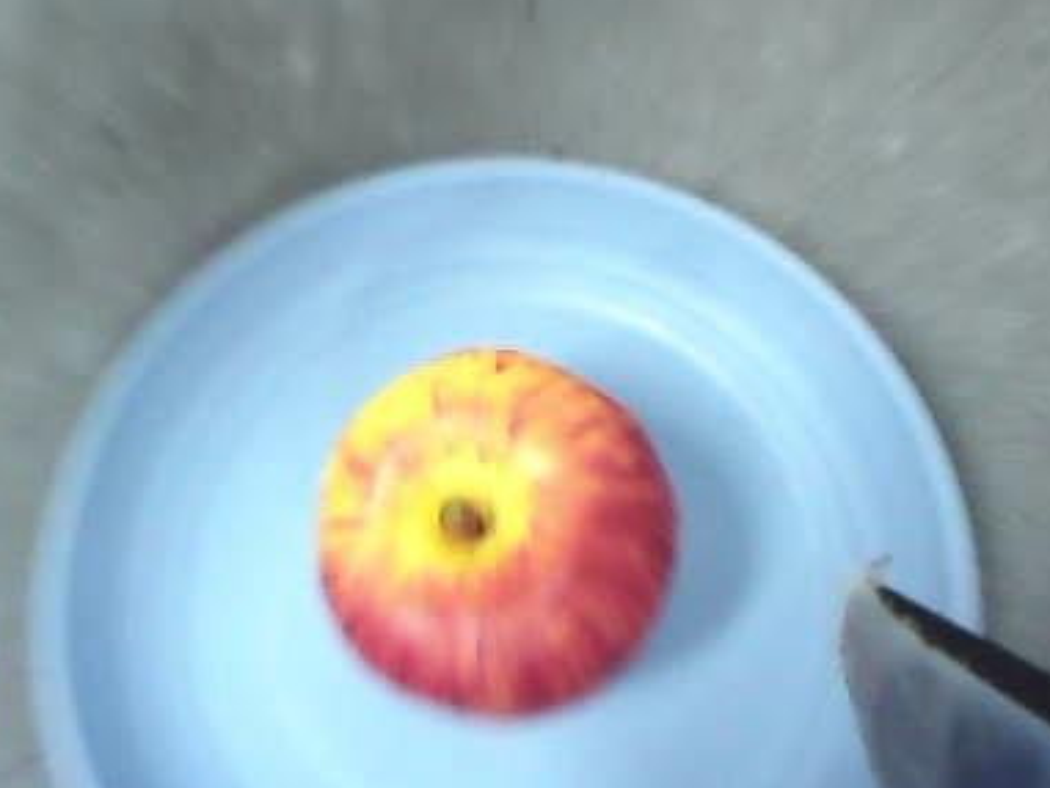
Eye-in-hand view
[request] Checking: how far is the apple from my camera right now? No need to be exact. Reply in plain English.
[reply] About 22cm from the camera.
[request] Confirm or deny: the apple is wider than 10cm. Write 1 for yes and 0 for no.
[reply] 0
